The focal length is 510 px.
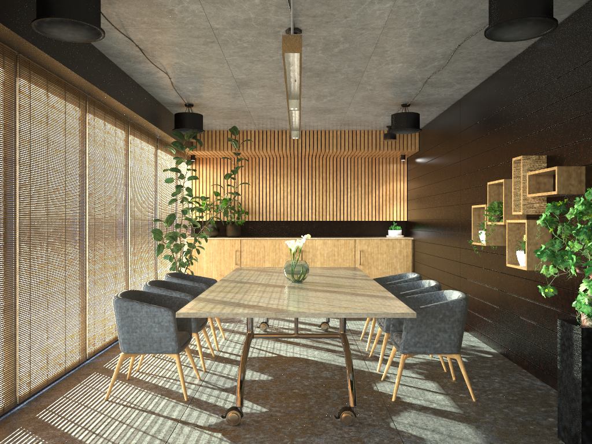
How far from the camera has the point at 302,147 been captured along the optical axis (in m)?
11.0

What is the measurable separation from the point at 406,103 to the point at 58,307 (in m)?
5.78

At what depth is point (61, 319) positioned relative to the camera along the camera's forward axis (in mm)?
5257

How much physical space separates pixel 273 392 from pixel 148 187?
462cm

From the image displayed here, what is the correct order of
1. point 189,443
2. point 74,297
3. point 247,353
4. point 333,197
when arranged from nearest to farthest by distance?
point 189,443, point 247,353, point 74,297, point 333,197

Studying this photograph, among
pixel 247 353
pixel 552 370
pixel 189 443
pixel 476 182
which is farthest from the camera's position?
pixel 476 182

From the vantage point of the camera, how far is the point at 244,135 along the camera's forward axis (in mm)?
10502

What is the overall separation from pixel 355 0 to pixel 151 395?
157 inches

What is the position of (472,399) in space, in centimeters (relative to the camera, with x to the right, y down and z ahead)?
(160, 161, 466)

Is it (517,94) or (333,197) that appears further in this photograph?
(333,197)

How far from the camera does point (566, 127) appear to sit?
4.70m

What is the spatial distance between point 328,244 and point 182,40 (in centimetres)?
647

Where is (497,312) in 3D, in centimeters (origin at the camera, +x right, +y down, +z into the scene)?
(249, 112, 635)

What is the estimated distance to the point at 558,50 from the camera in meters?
4.85

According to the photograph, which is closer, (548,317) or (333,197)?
(548,317)

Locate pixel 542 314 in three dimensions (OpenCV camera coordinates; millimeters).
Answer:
(2488, 936, 5173)

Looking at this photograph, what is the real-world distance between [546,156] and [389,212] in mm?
6752

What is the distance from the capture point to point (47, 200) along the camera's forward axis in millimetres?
4950

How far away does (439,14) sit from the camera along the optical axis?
4653 millimetres

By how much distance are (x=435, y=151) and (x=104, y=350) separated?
637cm

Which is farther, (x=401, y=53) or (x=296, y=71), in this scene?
(x=401, y=53)

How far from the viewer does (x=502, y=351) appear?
618cm

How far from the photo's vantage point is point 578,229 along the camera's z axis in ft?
11.8
